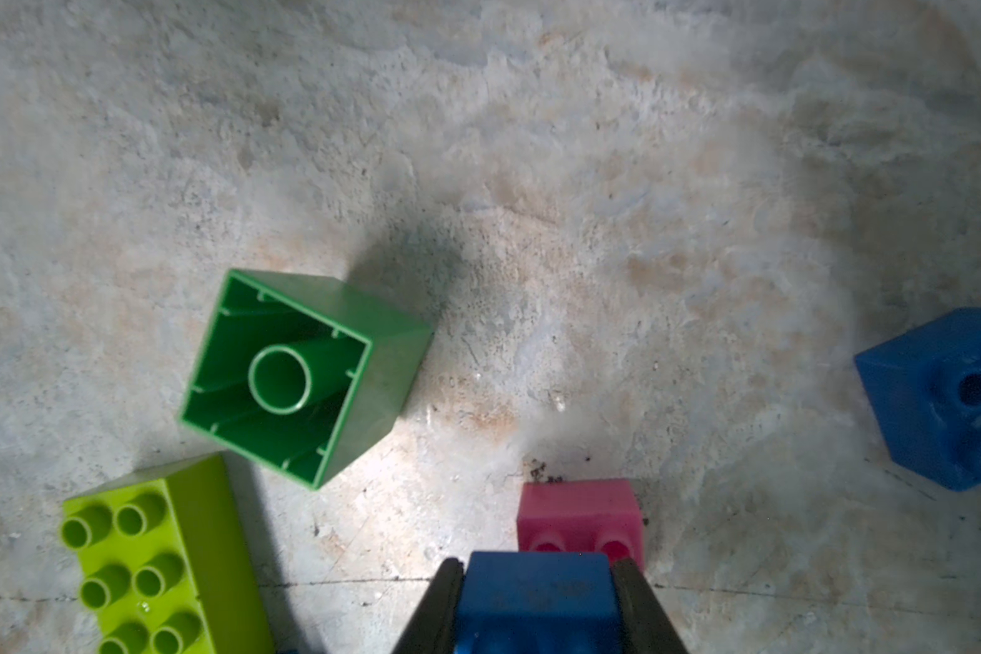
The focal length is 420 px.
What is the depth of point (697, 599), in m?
0.127
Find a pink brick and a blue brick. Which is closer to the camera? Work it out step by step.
Pink brick: pixel (577, 513), depth ≈ 10.6 cm
Blue brick: pixel (538, 626), depth ≈ 7.2 cm
Comparison: 7.2 < 10.6
Closer to the camera: blue brick
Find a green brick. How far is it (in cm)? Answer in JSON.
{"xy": [307, 373], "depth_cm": 8.6}
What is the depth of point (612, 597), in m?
0.078
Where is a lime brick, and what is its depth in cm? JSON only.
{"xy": [157, 588], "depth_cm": 11.4}
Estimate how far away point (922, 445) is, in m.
0.106
